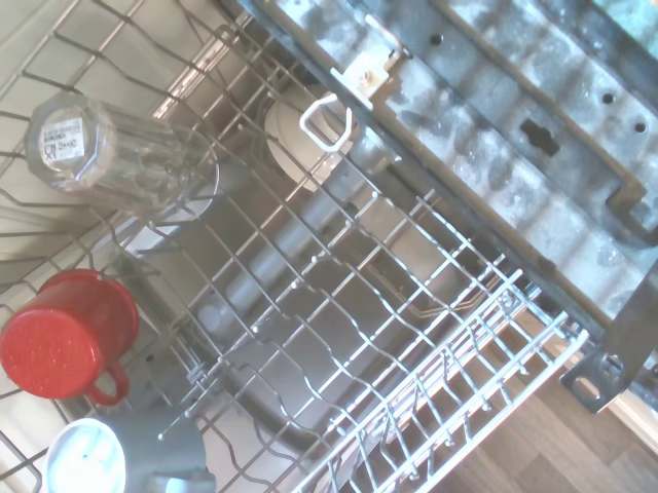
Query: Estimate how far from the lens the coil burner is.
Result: Can't see any coil burner
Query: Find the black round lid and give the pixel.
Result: Not visible
Query: So how far away from us is pixel [161, 301] in this picture?
Result: About 55.9 centimetres
